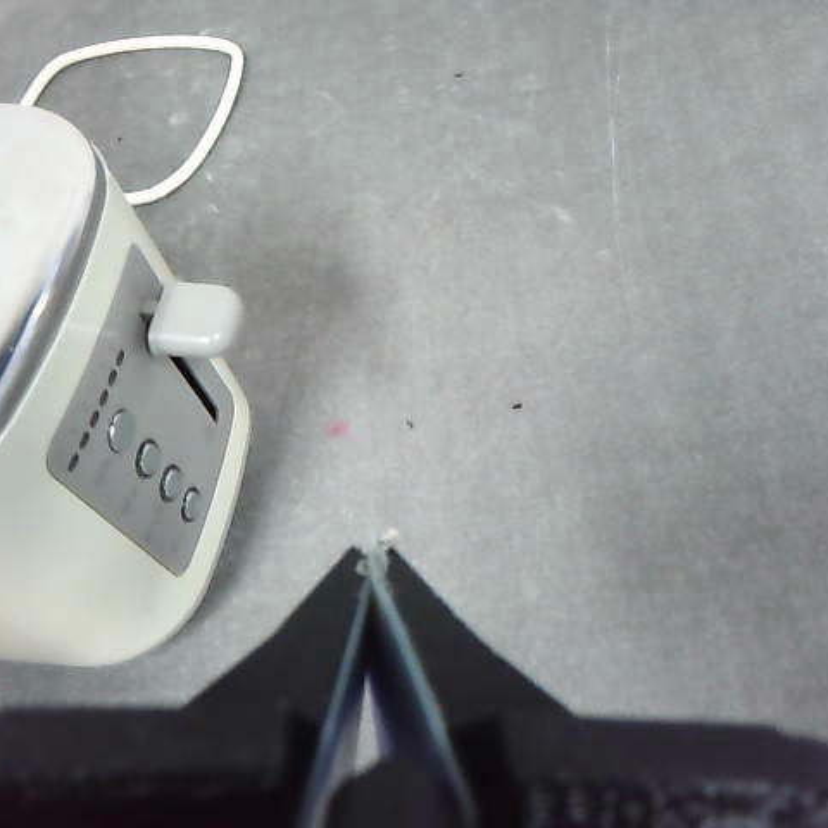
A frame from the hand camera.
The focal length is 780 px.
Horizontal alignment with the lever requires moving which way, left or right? Left
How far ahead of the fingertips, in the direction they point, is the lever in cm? 13.8 centimetres
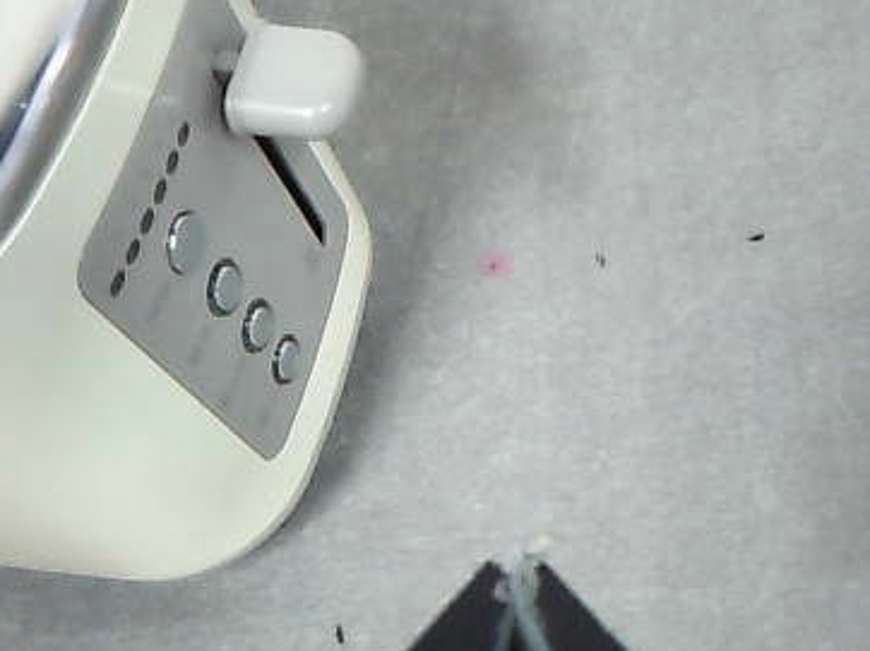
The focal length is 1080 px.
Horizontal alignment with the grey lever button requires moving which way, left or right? Left
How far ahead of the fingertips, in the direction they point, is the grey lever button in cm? 13.7 centimetres
